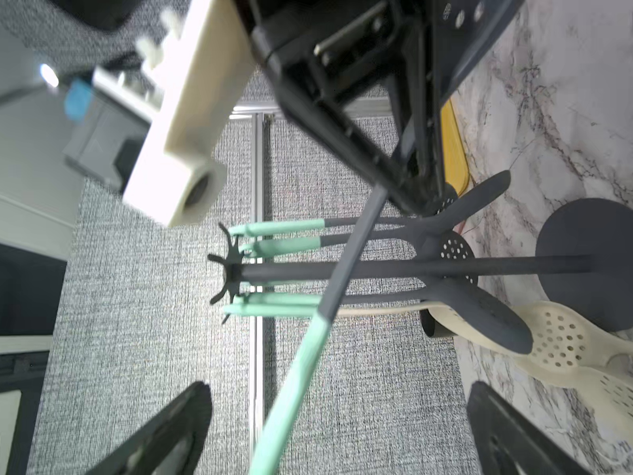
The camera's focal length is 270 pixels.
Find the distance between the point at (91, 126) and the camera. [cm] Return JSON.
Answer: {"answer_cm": 10.8}
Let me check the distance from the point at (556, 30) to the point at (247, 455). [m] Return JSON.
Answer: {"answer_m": 0.838}
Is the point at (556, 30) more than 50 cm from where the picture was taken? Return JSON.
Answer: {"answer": false}
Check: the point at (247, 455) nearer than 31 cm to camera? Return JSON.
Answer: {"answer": false}
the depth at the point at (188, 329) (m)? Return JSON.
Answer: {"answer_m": 0.654}
